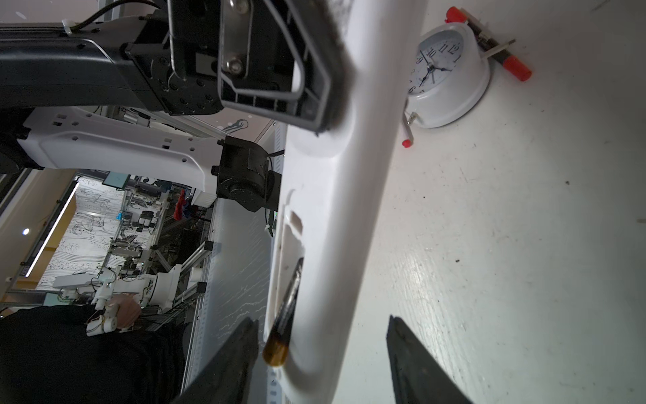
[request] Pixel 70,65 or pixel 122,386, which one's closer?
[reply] pixel 70,65
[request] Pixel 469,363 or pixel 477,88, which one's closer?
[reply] pixel 469,363
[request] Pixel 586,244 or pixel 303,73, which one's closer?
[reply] pixel 303,73
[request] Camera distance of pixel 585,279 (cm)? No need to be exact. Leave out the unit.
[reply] 14
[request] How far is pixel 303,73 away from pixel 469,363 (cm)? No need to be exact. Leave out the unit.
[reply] 22
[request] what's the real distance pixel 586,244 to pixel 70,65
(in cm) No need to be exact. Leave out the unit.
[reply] 40
